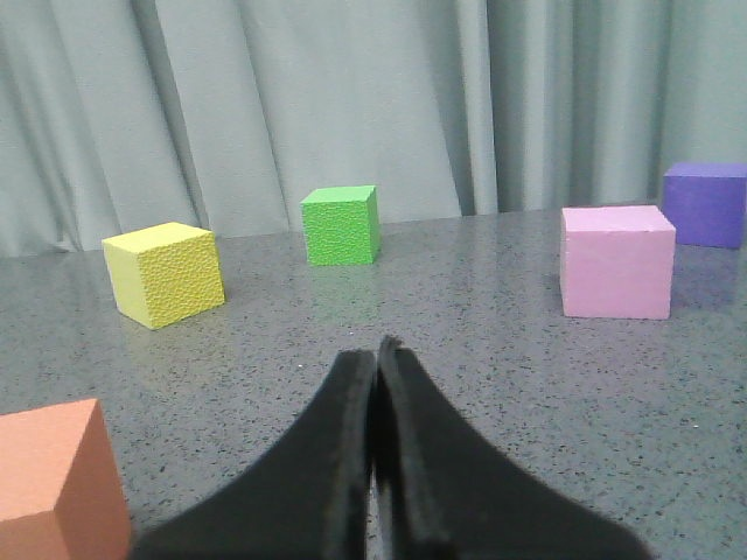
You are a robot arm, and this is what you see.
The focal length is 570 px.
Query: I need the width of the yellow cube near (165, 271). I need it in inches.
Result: 3.3 in
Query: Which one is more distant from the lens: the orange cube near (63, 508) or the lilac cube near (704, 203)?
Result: The lilac cube
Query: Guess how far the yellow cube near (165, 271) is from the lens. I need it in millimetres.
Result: 415 mm
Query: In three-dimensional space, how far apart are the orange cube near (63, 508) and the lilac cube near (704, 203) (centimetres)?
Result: 49.1 cm
